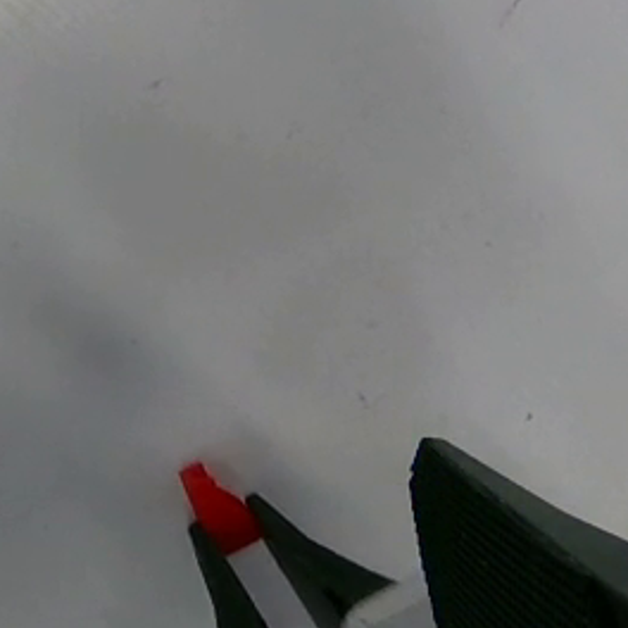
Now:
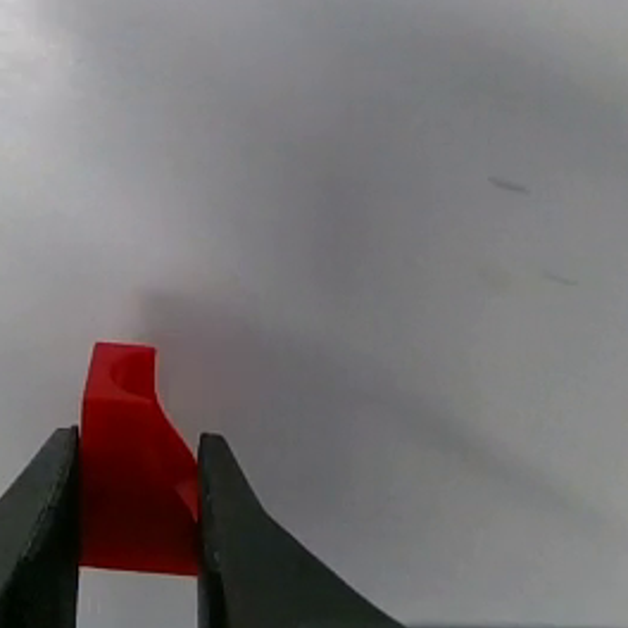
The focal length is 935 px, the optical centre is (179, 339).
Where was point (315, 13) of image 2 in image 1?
[138, 419]
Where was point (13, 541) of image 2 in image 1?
on the gripper
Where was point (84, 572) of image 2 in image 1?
on the gripper
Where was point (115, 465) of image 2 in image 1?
on the gripper
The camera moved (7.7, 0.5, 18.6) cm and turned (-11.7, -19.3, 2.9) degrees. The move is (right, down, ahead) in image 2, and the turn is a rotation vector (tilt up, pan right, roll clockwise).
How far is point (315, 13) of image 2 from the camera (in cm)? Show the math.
In image 1: (138, 419)
Lens distortion: small
Corrected for the turn = (138, 419) rotated by (11.7, 19.3, -2.9) degrees = (462, 219)
Disparity in y = 219 - 13 = 206 px
Pixels from centre = 219 - 339 = -120 px
Depth = (focal length * move down - pixels from centre * move ahead) / disparity = (935 * 0.5 - (-120) * 18.6) / 206 = (467.5 - (-2232)) / 206 = 2699.5 / 206 = 13.1 cm
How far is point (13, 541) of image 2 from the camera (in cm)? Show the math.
In image 1: it moves with the camera, so can't triangulate
Depth ~ 9.8 cm
